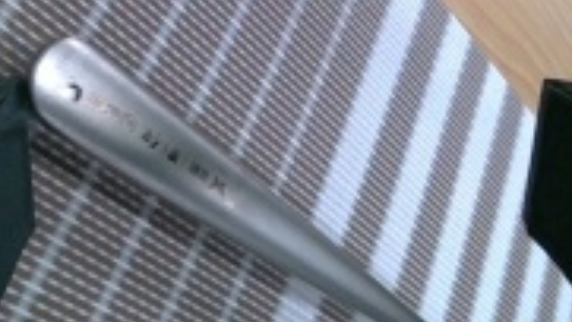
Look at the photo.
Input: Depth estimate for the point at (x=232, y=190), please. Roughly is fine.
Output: 129 mm
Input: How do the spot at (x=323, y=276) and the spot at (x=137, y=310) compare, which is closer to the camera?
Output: the spot at (x=137, y=310)
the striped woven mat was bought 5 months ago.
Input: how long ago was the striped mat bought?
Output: 5 months ago
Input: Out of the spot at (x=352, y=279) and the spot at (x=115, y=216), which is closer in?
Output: the spot at (x=115, y=216)
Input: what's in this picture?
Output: a silver metal handle, maybe from a piece of cutlery, lies on a brown and white striped woven mat, with dark gripper fingers at the sides and some light wood in the top right corner.
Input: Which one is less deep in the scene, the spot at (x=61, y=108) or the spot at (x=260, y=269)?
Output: the spot at (x=61, y=108)
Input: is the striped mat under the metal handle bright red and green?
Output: no, it's brown and white
